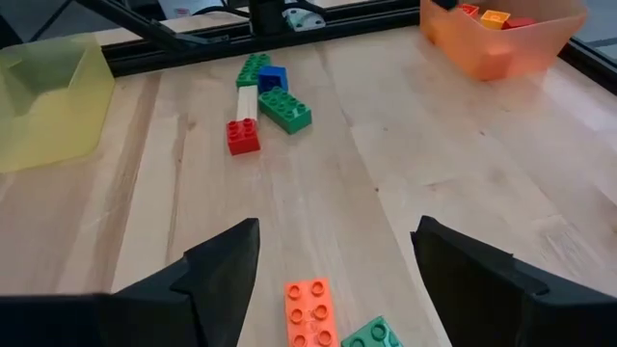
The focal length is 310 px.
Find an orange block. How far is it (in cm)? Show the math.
Position in the image: (309, 307)
Endpoints: (286, 316), (333, 311)
Apparent size = √((333 − 286)² + (316 − 311)²) = 47 px
Real size ≈ 3.1 cm
Depth = focal length × real size / apparent size = 310 × 3.1 / 47 = 20.4 cm
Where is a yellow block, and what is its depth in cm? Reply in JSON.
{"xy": [494, 18], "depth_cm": 43.9}
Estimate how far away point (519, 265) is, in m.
0.07
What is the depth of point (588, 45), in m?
0.38
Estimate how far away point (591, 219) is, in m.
0.25
